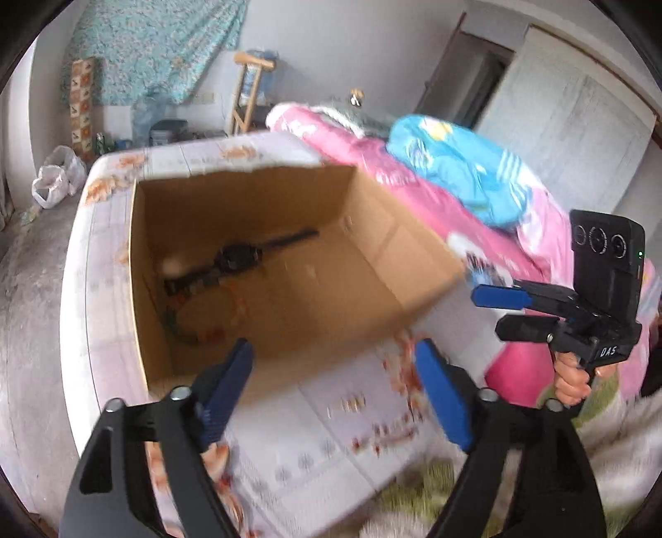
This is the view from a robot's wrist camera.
[request] Let me know the depth of the surface at [392, 418]. Give it in meters.
[reply] 0.231 m
[request] Let me know the depth of the surface at [218, 311]. Give it in meters.
[reply] 0.249 m
[request] Let me know the depth of the surface at [245, 99]. Give it in meters.
[reply] 1.436 m
[request] Let me know the depth of the surface at [332, 333]. Give it in meters.
[reply] 0.278 m
[request] Let me know the depth of the surface at [319, 224]. Give it in meters.
[reply] 0.396 m
[request] Let me know the depth of the surface at [460, 306]. Give it in meters.
[reply] 0.359 m
